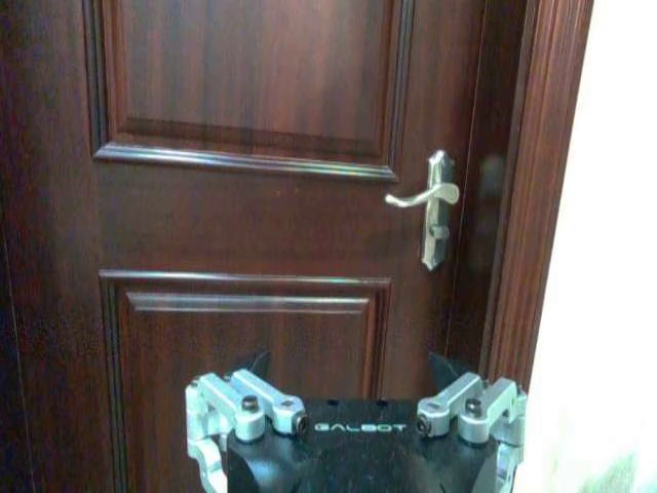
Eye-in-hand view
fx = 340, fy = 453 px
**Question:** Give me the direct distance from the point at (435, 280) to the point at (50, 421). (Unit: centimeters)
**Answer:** 66.9 cm

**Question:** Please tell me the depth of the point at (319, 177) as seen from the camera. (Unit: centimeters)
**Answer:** 53.9 cm

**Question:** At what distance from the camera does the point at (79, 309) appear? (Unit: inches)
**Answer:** 20.4 in

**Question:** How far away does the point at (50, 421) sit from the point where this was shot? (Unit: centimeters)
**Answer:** 54.4 cm

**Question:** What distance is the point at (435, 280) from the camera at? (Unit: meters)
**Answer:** 0.601 m

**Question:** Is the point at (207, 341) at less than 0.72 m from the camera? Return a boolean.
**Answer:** true

